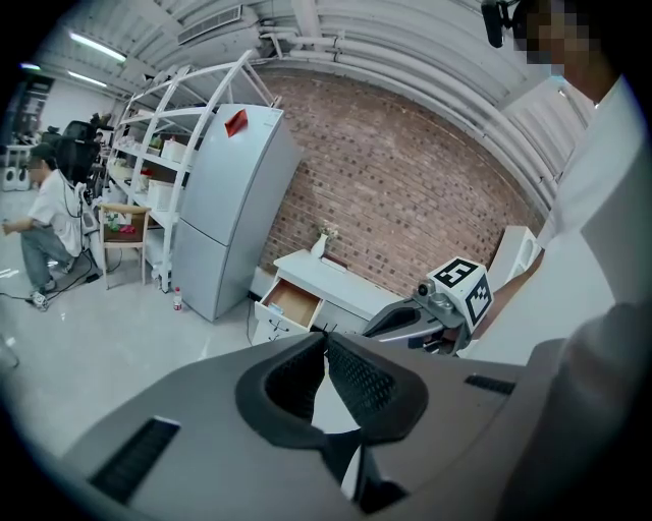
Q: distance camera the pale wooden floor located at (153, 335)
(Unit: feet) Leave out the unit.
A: pale wooden floor not found
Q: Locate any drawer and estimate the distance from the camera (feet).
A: (290, 301), 3.4 ft
